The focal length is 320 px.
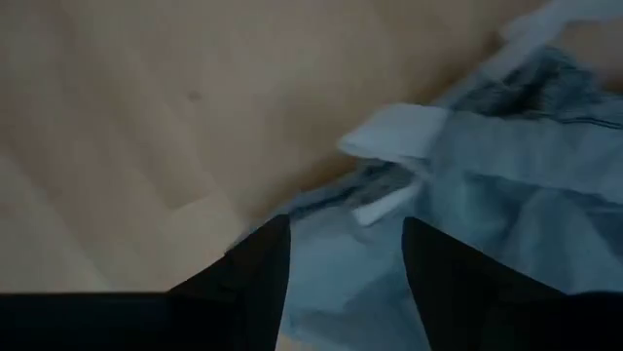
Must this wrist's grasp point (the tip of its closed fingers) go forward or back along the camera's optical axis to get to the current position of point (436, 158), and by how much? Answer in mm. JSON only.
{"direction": "forward", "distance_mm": 45}

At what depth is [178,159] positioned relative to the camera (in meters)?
0.202

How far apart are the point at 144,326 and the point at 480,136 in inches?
5.97

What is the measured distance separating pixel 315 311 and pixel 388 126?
0.111 m

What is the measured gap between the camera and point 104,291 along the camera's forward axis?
24.7 centimetres

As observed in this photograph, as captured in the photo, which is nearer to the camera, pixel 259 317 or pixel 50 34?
pixel 259 317

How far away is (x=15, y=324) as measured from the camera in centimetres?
3.4

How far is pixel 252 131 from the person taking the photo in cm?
19.0

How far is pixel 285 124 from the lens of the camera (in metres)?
0.186

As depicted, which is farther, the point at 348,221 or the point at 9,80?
the point at 9,80

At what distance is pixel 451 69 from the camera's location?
16.6cm

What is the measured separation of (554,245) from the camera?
133 mm

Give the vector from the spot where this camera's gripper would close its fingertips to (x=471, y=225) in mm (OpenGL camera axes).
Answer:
(65, -4, -41)

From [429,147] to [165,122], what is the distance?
0.156 m

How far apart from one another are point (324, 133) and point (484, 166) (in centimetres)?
8.6

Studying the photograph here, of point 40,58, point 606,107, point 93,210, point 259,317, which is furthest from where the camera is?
point 93,210

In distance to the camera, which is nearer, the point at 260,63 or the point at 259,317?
the point at 259,317

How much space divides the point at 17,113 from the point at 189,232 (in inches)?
5.37

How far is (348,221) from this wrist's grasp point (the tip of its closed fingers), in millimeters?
54

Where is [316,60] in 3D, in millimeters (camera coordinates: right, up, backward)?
(2, 64, -173)

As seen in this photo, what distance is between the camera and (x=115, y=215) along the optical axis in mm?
223

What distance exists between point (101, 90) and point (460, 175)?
21.3 centimetres

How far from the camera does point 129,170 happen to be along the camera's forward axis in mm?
209

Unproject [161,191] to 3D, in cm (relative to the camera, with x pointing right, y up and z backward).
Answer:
(-10.3, -0.9, -21.1)

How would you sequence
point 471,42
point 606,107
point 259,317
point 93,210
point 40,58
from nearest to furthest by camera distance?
point 259,317, point 606,107, point 471,42, point 40,58, point 93,210

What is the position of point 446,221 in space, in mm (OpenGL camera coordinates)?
(65, -21, -153)

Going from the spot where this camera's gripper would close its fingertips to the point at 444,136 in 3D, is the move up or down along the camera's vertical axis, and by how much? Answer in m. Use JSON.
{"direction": "up", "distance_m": 0.039}
